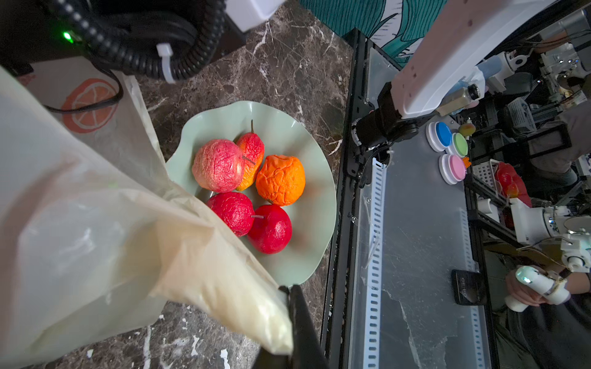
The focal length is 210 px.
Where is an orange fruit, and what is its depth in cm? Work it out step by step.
Pixel: (282, 176)
Opposite edges: (256, 177), (305, 183)
Span in pixels = √((305 - 256)² + (183 - 177)²) = 49 px
Real span ≈ 6.6 cm
Distance from the camera = focal length · real span / span in pixels = 210 · 6.6 / 49 = 28.3 cm
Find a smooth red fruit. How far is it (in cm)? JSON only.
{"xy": [269, 235], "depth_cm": 25.1}
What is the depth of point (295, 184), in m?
0.274
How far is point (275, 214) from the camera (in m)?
0.263
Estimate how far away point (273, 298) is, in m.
0.071
